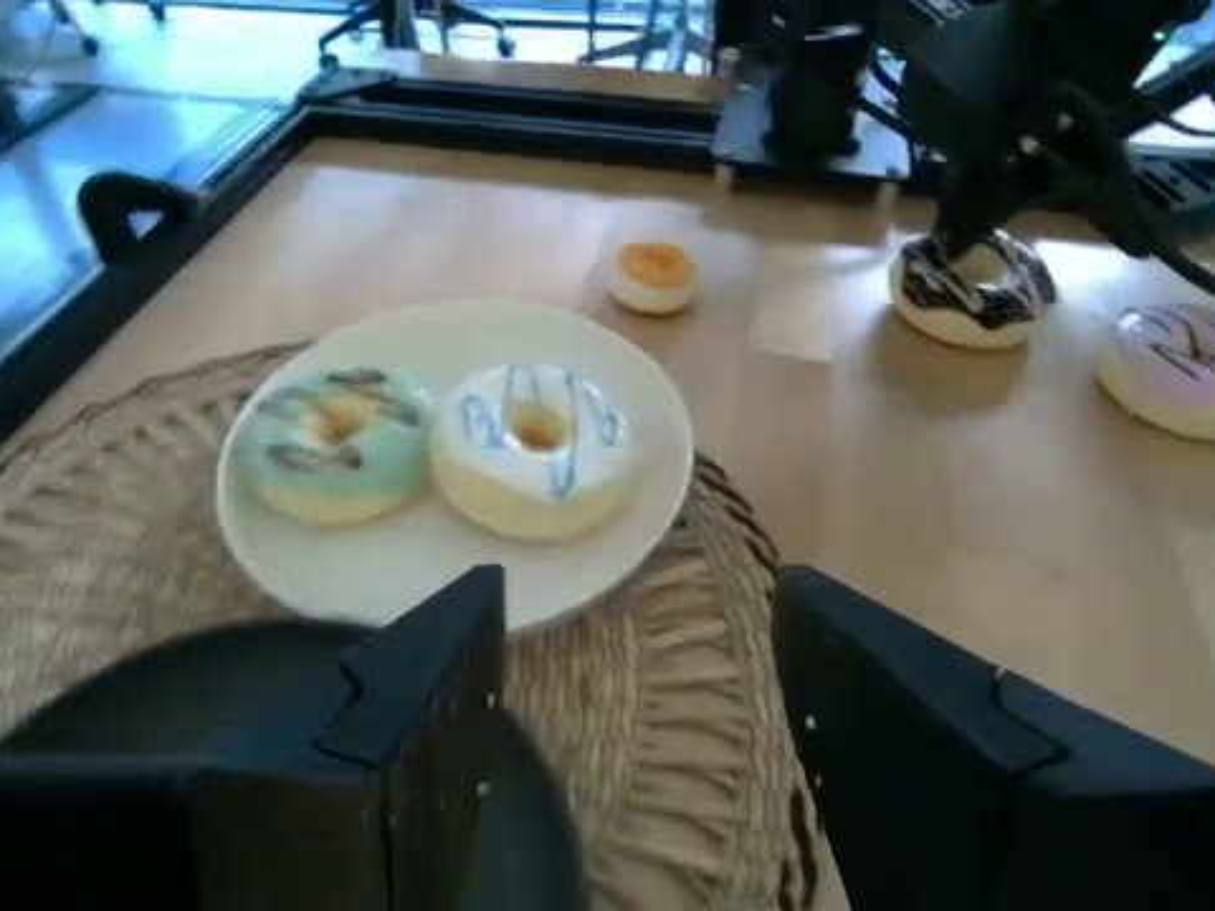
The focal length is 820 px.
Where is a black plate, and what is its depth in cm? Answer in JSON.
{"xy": [188, 687], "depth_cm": 26.7}
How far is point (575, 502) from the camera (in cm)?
30.8
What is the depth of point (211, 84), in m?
3.096
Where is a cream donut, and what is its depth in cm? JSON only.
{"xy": [530, 431], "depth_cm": 33.4}
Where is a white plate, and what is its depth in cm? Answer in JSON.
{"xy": [350, 573], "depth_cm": 31.7}
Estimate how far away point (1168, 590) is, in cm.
32.1
